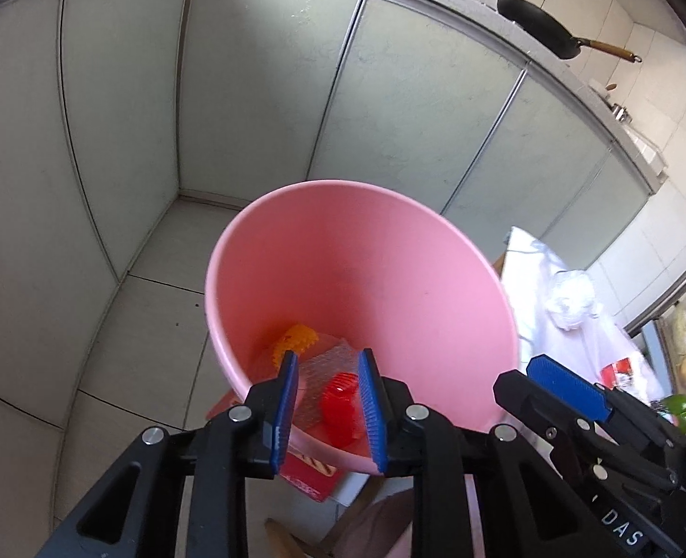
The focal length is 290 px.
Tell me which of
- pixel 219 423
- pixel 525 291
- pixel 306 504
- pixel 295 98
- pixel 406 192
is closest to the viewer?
pixel 219 423

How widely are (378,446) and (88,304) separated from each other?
0.628 m

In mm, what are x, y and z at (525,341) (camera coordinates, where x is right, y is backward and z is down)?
(146, -197, 49)

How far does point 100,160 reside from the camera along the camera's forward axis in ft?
1.145

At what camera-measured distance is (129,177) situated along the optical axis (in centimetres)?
46.9

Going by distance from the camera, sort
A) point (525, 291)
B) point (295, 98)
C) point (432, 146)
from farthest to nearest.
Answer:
point (432, 146) → point (295, 98) → point (525, 291)

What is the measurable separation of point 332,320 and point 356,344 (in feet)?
0.160

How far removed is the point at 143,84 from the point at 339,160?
1.647 ft

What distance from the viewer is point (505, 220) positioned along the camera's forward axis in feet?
2.617

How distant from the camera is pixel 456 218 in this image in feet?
2.675

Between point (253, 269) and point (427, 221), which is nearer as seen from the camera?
point (253, 269)

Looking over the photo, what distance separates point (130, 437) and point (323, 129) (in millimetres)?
798

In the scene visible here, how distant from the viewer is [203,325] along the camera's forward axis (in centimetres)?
60.0

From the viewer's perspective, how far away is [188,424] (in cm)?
46.8

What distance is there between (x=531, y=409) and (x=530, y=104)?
0.739 metres

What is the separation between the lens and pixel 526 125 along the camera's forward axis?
0.554 m

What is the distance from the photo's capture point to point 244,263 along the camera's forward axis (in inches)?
7.70

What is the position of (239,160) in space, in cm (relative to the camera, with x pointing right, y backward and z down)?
(-27.1, -69.2, -31.5)

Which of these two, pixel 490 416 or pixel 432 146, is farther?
pixel 432 146

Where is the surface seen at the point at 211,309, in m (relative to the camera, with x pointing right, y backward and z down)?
(-0.065, -0.133, 0.015)

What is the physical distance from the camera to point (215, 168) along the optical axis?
0.708m

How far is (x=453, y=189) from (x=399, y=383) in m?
0.754

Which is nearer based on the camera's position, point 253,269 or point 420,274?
point 253,269
